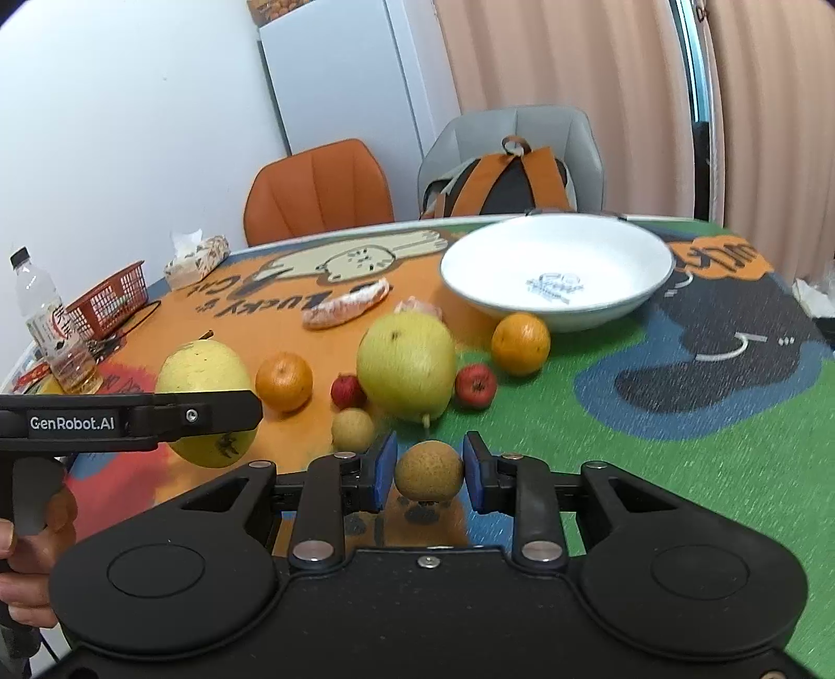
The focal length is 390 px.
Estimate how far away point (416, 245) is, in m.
0.514
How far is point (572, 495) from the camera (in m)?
0.089
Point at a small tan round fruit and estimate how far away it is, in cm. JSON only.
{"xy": [428, 469], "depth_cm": 12.2}
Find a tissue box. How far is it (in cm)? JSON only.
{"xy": [197, 261], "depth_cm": 63.2}
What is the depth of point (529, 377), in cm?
25.4
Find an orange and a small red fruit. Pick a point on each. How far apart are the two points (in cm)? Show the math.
Orange: at (521, 337), depth ≈ 23.6 cm
Small red fruit: at (475, 385), depth ≈ 23.1 cm
Difference across the image ≈ 4.1 cm
Depth difference = 23.6 - 23.1 = 0.5 cm
Straight-line distance = √(difference across the image² + depth difference²) = √(4.1² + 0.5²) = 4.1 cm
